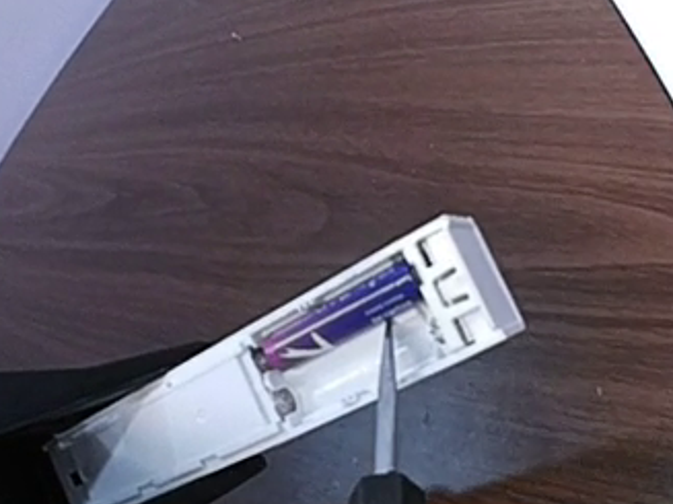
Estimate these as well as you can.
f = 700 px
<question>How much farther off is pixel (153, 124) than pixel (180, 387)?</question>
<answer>28.3 cm</answer>
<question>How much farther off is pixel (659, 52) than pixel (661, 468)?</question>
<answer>7.8 cm</answer>
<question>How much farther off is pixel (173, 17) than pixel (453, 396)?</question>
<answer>31.7 cm</answer>
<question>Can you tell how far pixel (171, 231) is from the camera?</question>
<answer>37.9 cm</answer>
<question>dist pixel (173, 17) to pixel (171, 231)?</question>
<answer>25.5 cm</answer>
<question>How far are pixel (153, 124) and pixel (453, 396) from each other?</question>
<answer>31.2 cm</answer>
